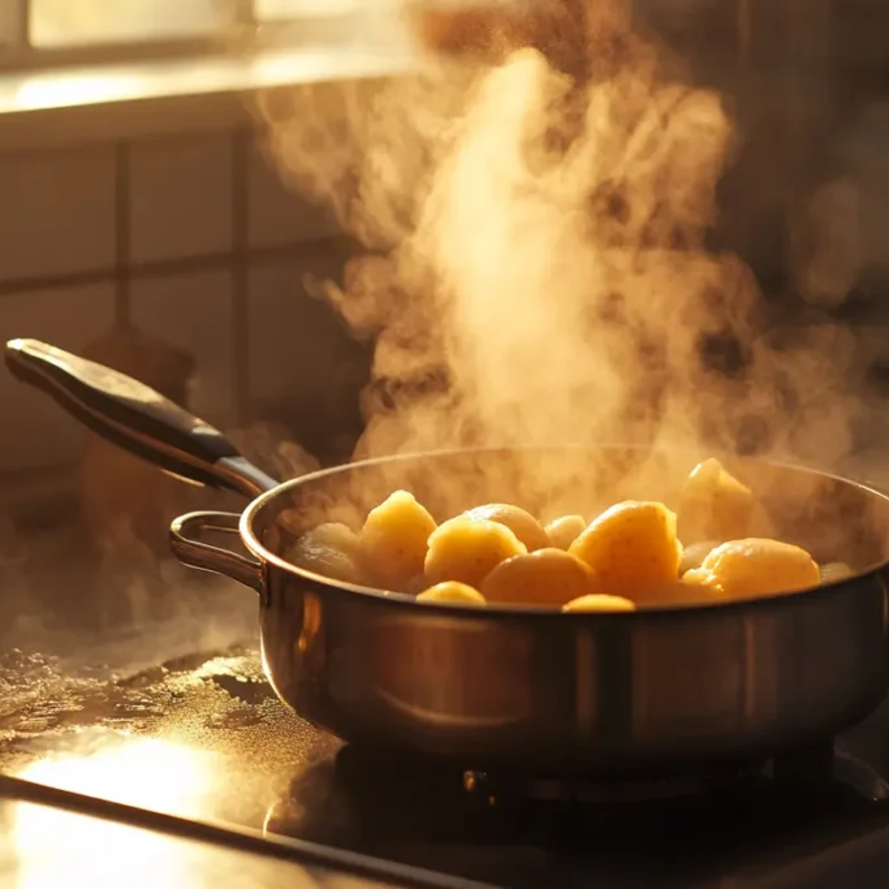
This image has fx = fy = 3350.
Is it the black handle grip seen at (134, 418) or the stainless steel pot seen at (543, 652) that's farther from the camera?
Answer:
the black handle grip
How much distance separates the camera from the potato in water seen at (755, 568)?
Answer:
around 4.5 ft
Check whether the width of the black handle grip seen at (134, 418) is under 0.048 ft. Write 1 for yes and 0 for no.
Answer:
0
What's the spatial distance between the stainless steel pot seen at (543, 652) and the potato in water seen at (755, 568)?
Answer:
around 0.4 ft
